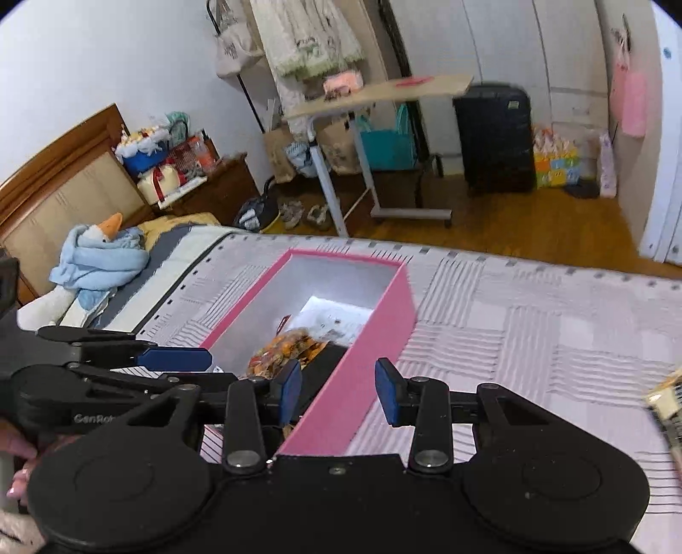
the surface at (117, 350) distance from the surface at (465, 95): 1.482 m.
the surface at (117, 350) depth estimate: 0.189 m.
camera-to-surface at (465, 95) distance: 1.109 m.
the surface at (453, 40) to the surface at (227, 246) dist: 1.406 m.
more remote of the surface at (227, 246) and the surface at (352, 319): The surface at (227, 246).
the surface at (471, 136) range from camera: 1.242 m.
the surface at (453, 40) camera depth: 1.083 m.
